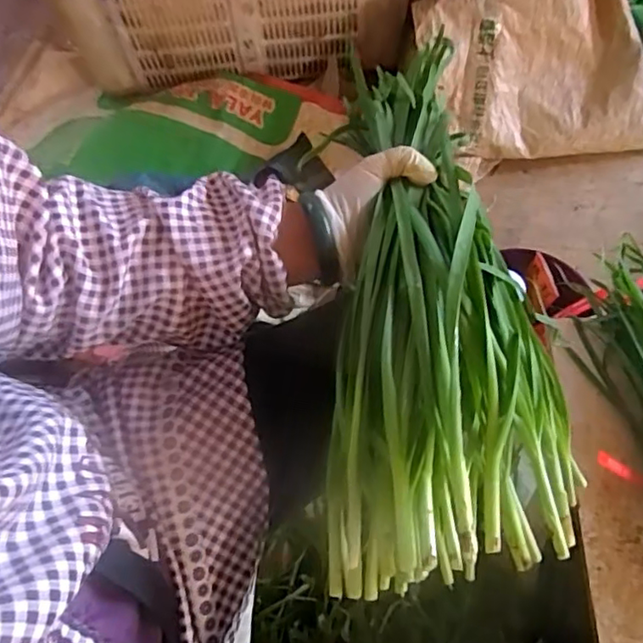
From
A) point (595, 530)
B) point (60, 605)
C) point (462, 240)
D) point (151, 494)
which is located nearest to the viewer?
point (60, 605)

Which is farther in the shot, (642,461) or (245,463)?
(642,461)

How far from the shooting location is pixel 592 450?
0.587m

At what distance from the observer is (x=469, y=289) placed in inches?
14.68

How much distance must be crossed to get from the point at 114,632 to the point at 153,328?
7.94 inches

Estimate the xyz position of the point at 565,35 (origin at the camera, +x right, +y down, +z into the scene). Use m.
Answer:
(0.466, -0.538, 1.130)

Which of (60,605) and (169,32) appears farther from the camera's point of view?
(169,32)

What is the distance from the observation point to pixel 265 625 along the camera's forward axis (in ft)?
2.408

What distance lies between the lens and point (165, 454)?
0.448 meters

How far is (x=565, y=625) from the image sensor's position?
638mm

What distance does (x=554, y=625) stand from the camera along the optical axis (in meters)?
0.643

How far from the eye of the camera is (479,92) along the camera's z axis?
1.128 meters

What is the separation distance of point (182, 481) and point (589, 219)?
0.970 m

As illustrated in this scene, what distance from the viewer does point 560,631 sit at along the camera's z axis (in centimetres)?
63.8

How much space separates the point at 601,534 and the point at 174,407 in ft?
1.376

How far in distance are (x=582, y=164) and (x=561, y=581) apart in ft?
2.805

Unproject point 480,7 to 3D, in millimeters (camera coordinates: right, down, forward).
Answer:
(287, -552, 1076)

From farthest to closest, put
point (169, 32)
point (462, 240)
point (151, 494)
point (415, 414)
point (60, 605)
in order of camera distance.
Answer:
point (169, 32) → point (151, 494) → point (462, 240) → point (415, 414) → point (60, 605)

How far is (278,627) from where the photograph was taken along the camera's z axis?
2.389 ft

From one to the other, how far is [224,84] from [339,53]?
240 mm

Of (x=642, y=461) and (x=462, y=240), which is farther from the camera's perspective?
(x=642, y=461)

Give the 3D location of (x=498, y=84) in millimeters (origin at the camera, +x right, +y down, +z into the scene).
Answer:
(336, -440, 1125)

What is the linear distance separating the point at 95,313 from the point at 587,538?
1.582ft
